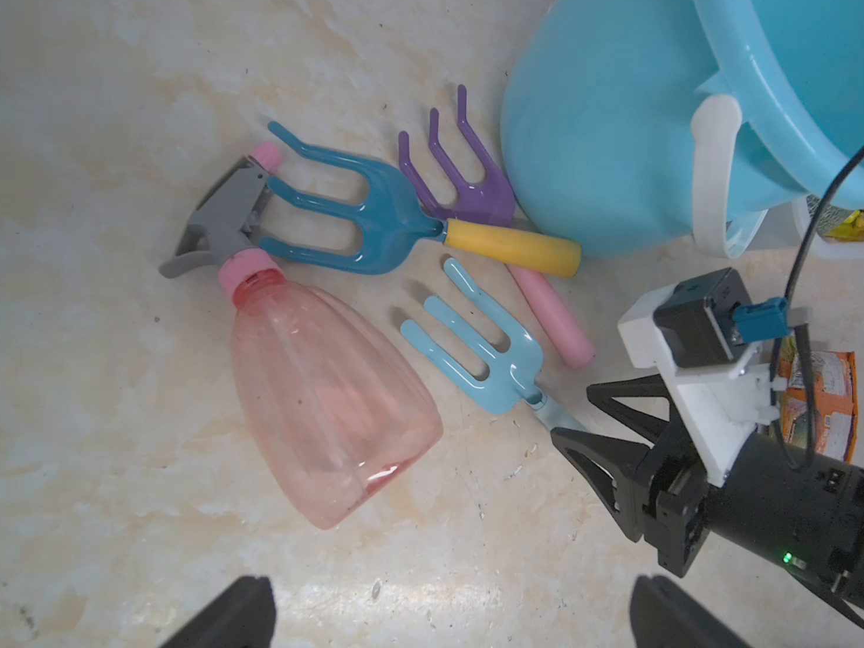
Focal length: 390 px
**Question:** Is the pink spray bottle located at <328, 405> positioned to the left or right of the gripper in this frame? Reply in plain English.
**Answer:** In this image, the pink spray bottle located at <328, 405> sits on the gripper's left.

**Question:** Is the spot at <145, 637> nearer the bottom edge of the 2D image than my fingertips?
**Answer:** Yes.

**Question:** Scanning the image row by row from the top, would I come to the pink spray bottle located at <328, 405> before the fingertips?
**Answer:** Yes.

